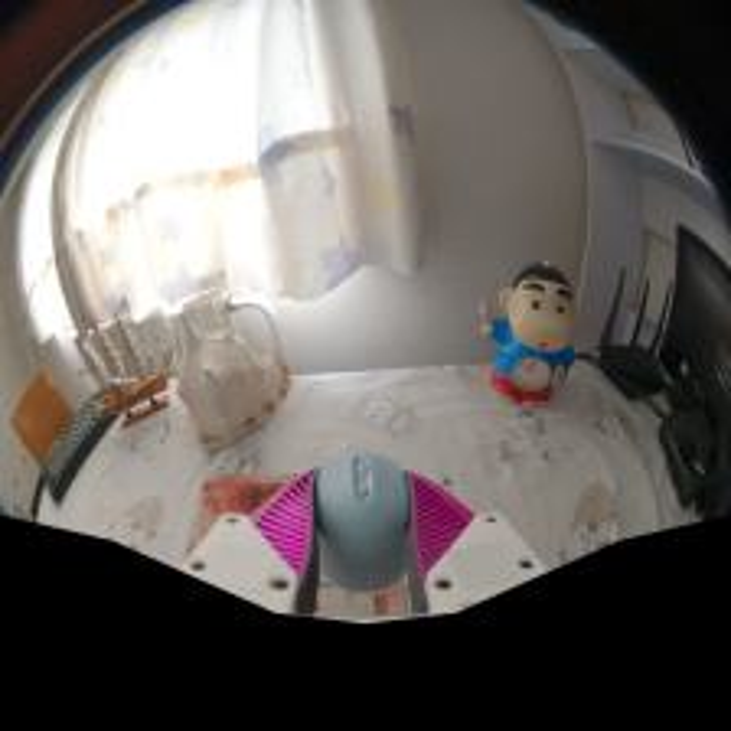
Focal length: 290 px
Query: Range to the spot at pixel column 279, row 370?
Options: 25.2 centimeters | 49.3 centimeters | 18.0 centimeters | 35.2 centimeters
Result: 49.3 centimeters
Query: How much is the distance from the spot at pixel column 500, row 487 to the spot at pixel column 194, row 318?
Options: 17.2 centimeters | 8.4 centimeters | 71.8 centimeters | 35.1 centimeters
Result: 71.8 centimeters
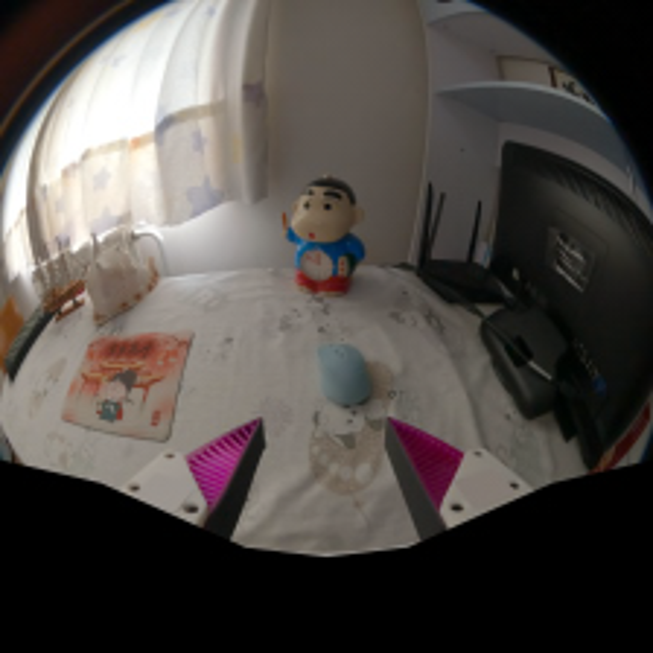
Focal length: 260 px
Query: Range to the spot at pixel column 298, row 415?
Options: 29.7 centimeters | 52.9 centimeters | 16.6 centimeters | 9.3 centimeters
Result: 29.7 centimeters
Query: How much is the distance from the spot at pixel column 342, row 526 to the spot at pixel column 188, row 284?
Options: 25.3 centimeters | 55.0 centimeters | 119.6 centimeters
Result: 55.0 centimeters
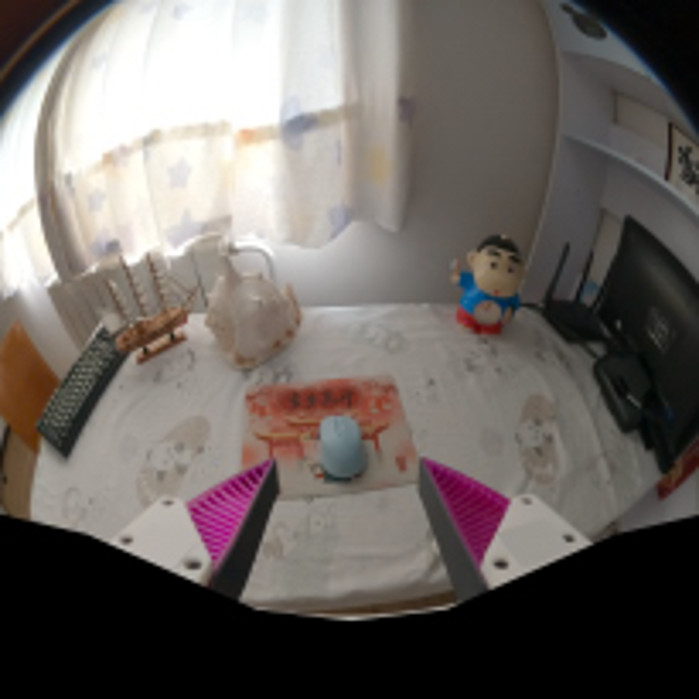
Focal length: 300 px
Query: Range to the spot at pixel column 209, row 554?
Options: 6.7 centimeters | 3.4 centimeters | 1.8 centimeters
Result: 6.7 centimeters
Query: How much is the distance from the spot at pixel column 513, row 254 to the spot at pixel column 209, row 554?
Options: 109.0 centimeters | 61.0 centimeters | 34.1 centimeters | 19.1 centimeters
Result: 61.0 centimeters
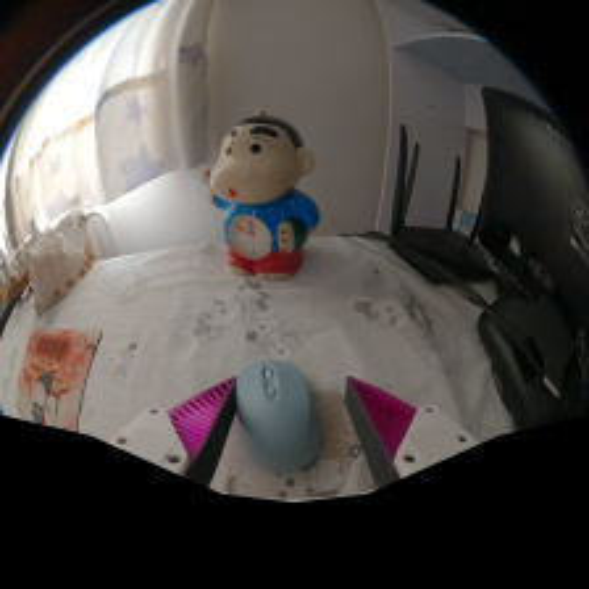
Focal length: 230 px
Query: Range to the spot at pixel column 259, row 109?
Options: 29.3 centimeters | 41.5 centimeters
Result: 41.5 centimeters
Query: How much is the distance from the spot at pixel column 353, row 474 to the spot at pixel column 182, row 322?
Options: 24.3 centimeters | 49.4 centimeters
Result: 24.3 centimeters
